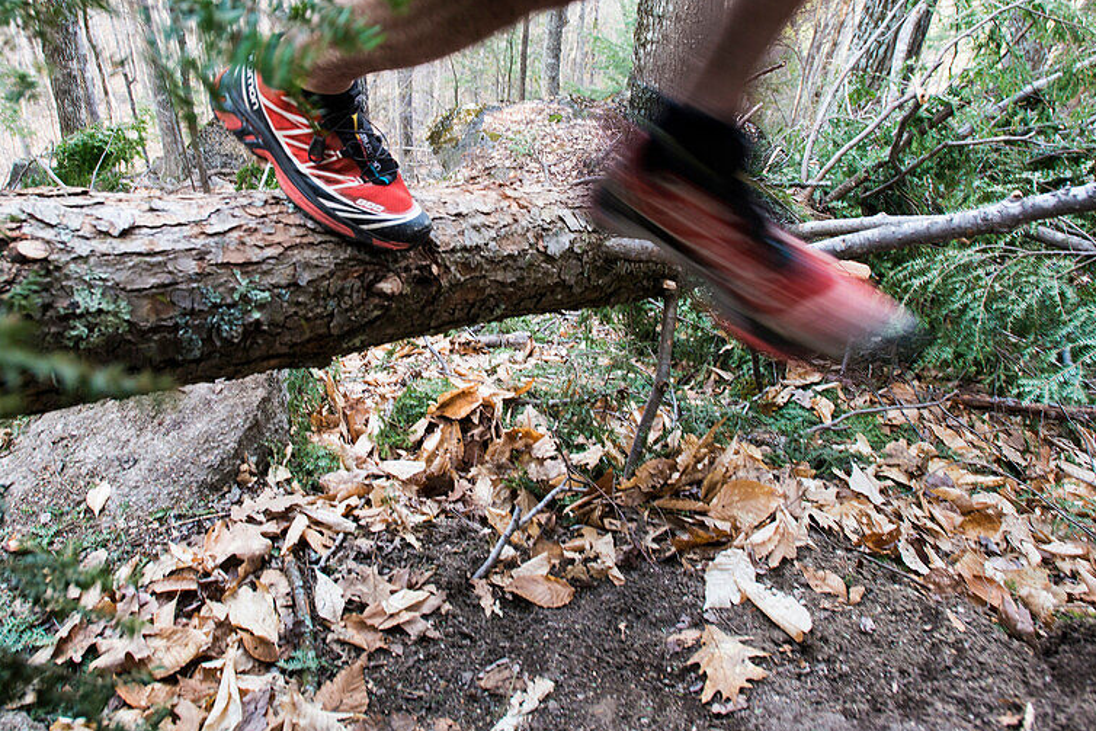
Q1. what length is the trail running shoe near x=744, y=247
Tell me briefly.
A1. It measures roughly 0.27m.

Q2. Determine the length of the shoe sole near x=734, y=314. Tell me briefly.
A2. 0.30m, roughly.

